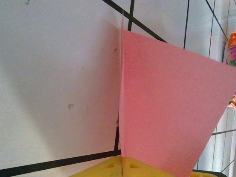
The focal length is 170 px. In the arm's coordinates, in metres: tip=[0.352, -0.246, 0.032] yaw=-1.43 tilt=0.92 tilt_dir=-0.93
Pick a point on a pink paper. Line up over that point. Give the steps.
Pink paper: at (169, 107)
Going straight down, the gripper lands at: (93, 155)
Error right in the picture ≈ 0.060 m
Error up in the picture ≈ 0.028 m
Picture right, in the arm's axes = (cos(yaw), sin(yaw)) = (cos(-1.43), sin(-1.43)) = (0.140, -0.990)
Picture up, in the arm's axes = (-sin(yaw), cos(yaw)) = (0.990, 0.140)
Move = error right · picture right + error up · picture up = 0.060 · (0.140, -0.990) + 0.028 · (0.990, 0.140) = (0.036, -0.055) m
Target = tip + move = (0.352, -0.246) + (0.036, -0.055) = (0.388, -0.301) m
Distance to move = √(0.036² + (-0.055)²) = 0.066 m
Lined up to begin with (within 0.02 m)? 0.066 ≥ 0.02, so no
